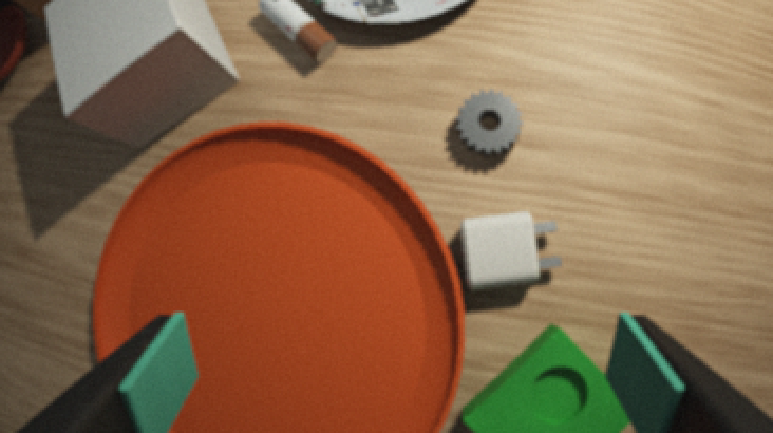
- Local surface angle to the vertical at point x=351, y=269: 90°
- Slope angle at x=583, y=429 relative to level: 1°
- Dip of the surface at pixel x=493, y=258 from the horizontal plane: 0°
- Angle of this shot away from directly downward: 11°
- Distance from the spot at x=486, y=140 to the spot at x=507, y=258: 3 inches
